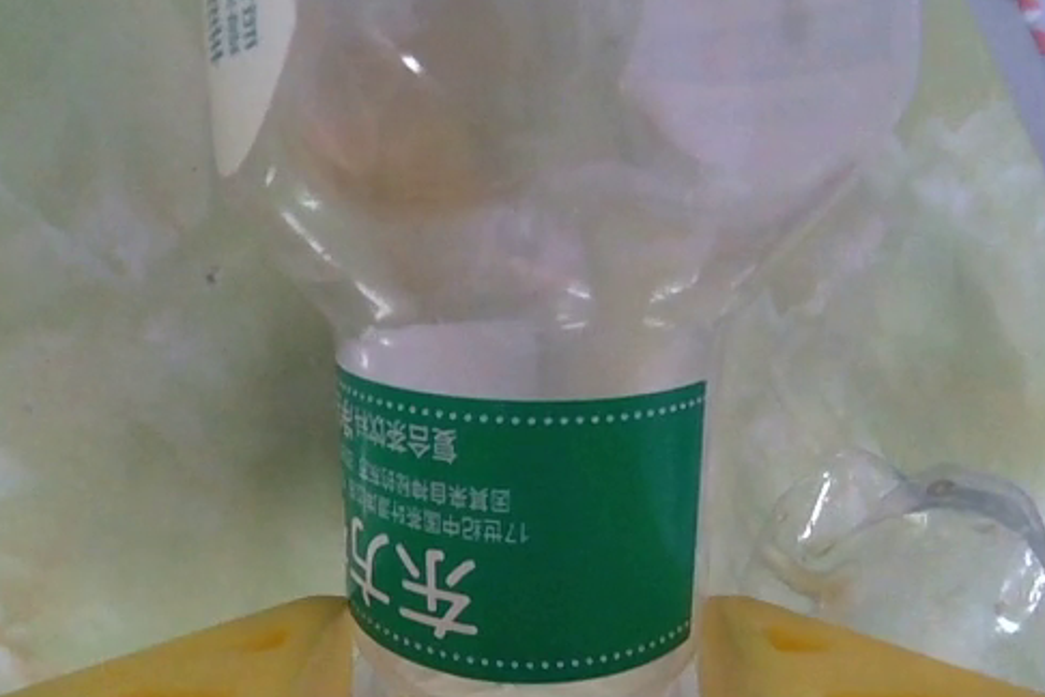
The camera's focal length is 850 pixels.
The real width of the green-and-white label near (521, 530) is roughly 3.5 centimetres.
The green-and-white label near (521, 530) is at a depth of 7.8 centimetres.
